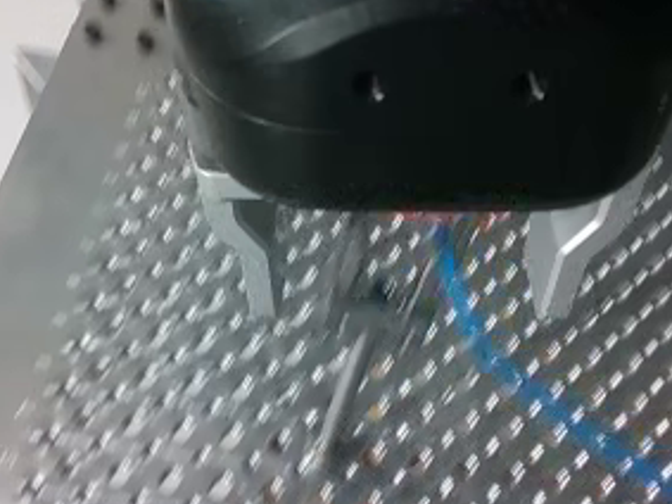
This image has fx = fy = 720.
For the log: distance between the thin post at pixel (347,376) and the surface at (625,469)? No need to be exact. Approximately 6 inches.
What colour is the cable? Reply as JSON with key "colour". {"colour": "blue"}
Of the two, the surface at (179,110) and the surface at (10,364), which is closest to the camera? The surface at (10,364).
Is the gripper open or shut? The gripper is open, with its two fingers spread apart.
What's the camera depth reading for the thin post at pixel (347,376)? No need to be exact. Approximately 9 inches.
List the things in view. Black gripper with grey fingers, blue cable, thin grey rod, perforated metal surface
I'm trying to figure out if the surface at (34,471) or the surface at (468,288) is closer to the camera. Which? The surface at (34,471).
